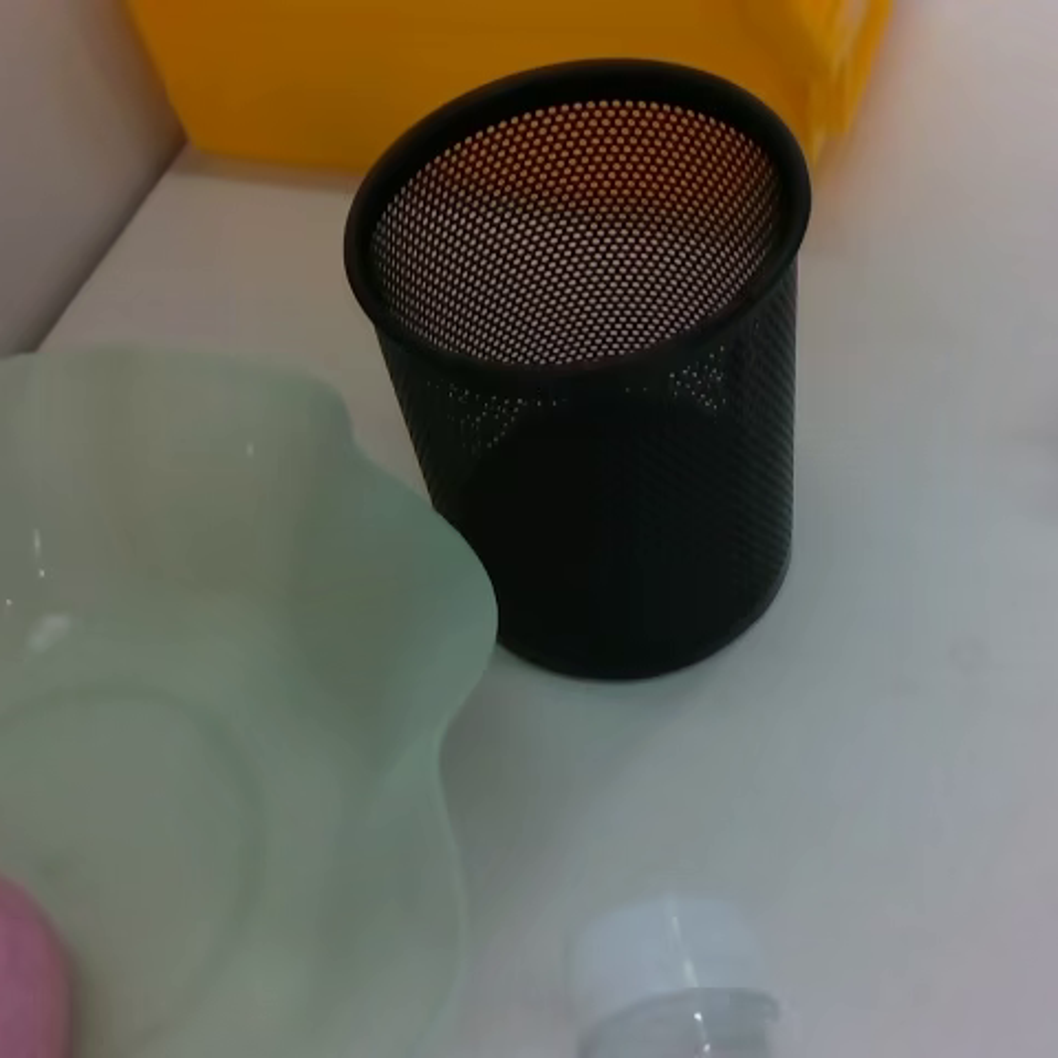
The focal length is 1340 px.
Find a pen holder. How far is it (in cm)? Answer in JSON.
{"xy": [589, 375], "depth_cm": 21.9}
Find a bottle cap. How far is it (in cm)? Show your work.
Pixel: (682, 973)
Edges: (572, 973), (754, 939)
Apparent span = √((754 − 572)² + (973 − 939)²) = 185 px
Physical span ≈ 3.6 cm
Depth = focal length × physical span / apparent span = 1340 × 3.6 / 185 = 26.1 cm
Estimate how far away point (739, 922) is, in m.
0.263
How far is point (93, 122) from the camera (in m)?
0.417
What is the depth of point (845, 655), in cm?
29.2
